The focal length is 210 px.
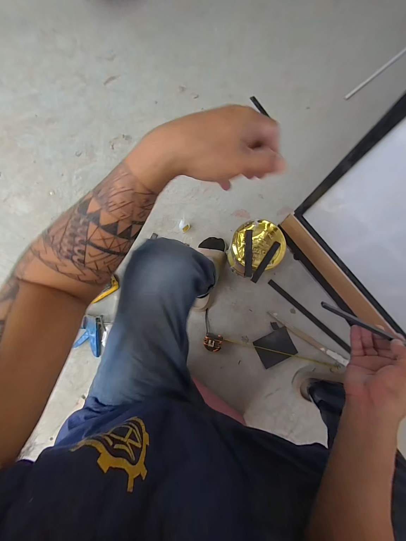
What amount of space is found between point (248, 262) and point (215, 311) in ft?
0.91

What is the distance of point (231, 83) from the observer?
38.42 inches

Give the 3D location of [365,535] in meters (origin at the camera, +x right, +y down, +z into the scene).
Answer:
(0.207, 0.336, 0.262)

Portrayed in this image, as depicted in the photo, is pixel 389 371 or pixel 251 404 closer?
pixel 389 371

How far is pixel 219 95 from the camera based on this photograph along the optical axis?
0.97 meters

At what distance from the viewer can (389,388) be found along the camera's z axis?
28.9cm

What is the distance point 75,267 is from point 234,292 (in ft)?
2.10

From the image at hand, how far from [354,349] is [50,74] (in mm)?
1638

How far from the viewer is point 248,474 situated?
35.9 cm

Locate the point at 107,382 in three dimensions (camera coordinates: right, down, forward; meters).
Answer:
(-0.164, 0.193, 0.355)

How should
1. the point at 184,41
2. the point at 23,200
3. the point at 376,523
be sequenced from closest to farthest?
the point at 376,523 < the point at 23,200 < the point at 184,41

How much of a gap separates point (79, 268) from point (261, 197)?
0.80 m

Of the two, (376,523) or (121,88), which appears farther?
(121,88)

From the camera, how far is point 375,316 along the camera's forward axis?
59.7 centimetres

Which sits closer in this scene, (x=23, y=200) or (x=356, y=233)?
(x=356, y=233)

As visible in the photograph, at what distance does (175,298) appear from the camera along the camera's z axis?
12.99 inches

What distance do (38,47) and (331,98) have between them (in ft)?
4.74

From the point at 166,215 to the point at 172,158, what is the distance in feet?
2.28

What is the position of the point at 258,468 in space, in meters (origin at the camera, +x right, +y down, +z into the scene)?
(0.098, 0.350, 0.364)

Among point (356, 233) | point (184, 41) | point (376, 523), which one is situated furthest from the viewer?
point (184, 41)

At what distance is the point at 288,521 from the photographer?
1.029ft

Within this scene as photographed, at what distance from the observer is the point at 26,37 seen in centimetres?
105.1

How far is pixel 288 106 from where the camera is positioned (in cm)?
95.8
